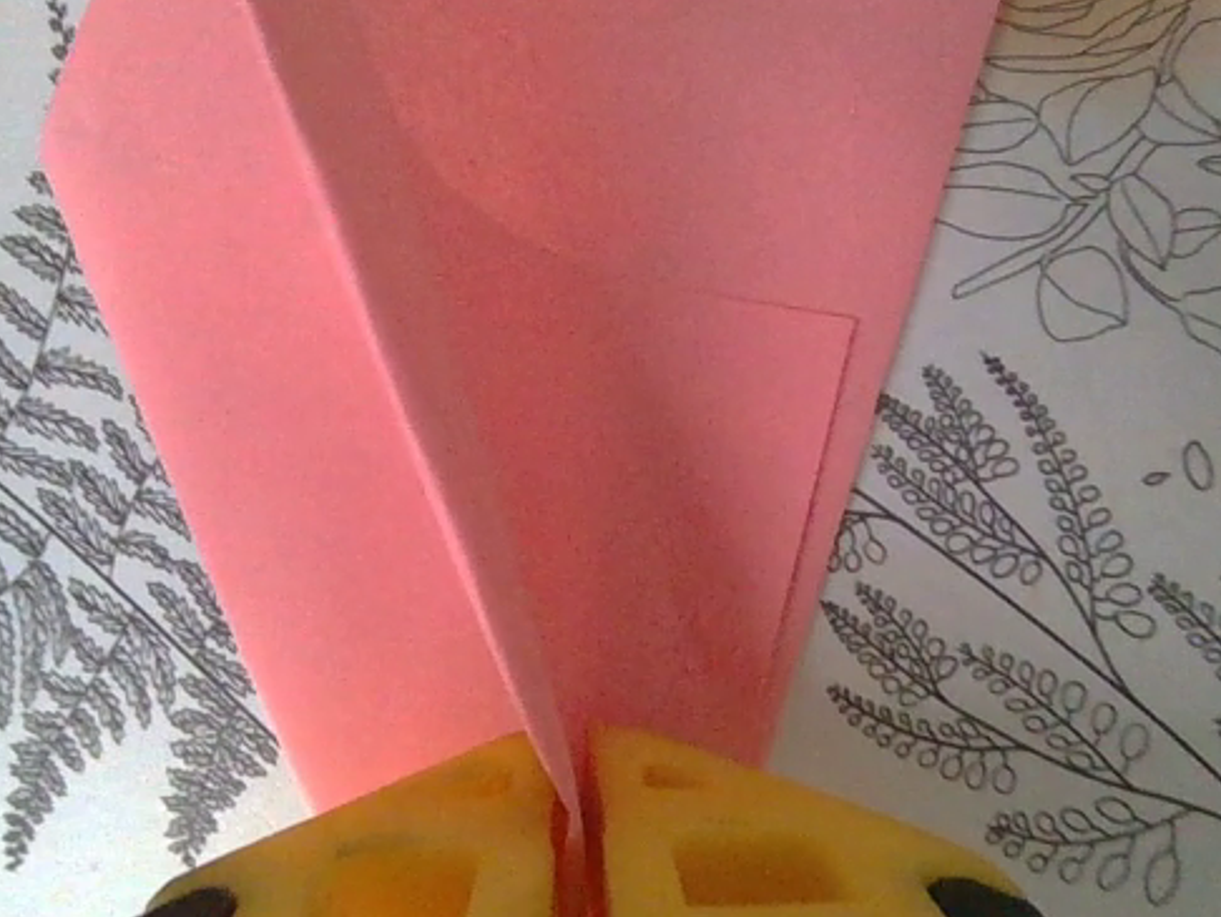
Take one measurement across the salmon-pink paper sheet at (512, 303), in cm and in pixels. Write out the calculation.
Physical span ≈ 8.6 cm
Edges: (104, 303), (908, 303)
Apparent span = 908 - 104 = 804 px
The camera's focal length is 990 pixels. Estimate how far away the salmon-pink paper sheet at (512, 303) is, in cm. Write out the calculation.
Depth = focal length * physical span / apparent span = 990 * 8.6 / 804 = 10.6 cm
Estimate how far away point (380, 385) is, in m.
0.10
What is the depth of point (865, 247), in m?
0.10
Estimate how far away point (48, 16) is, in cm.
11.6
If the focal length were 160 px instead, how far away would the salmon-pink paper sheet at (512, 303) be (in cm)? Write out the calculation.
Depth = focal length * physical span / apparent span = 160 * 8.6 / 804 = 1.7 cm
